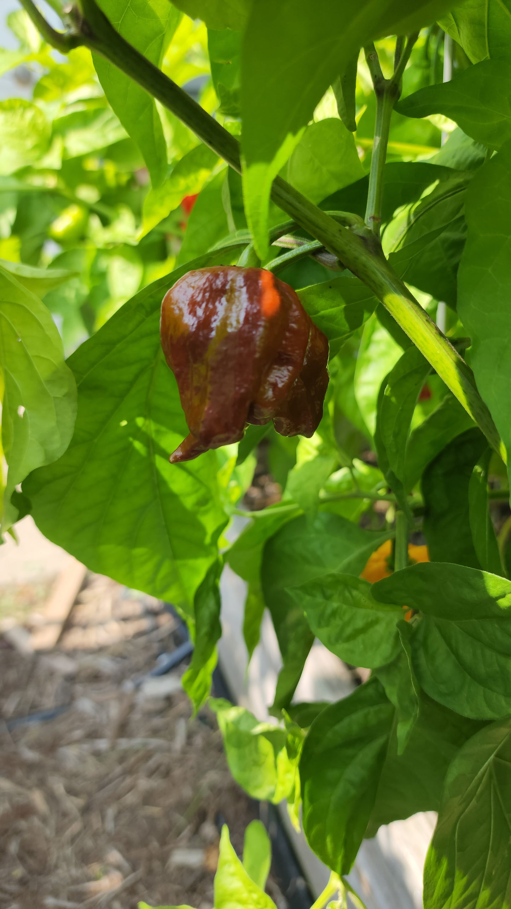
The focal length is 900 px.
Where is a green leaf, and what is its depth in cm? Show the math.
Location: (133, 462)
Edges: (124, 305), (138, 588)
Size in pixels = √((138 - 124)² + (588 - 305)²) = 283 px
True size ≈ 8.8 cm
Depth = focal length · true size / size in pixels = 900 · 8.8 / 283 = 28.0 cm
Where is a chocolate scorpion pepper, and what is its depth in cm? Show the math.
Location: (242, 356)
Edges: (206, 269), (280, 435)
Size in pixels = √((280 - 206)² + (435 - 269)²) = 182 px
True size ≈ 4.2 cm
Depth = focal length · true size / size in pixels = 900 · 4.2 / 182 = 20.8 cm
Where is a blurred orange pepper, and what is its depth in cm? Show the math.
Location: (383, 557)
Edges: (360, 574), (427, 547)
Size in pixels = √((427 - 360)² + (574 - 547)²) = 72 px
True size ≈ 3.0 cm
Depth = focal length · true size / size in pixels = 900 · 3.0 / 72 = 37.5 cm
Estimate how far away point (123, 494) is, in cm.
28.3
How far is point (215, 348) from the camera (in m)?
0.204
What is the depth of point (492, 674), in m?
0.234
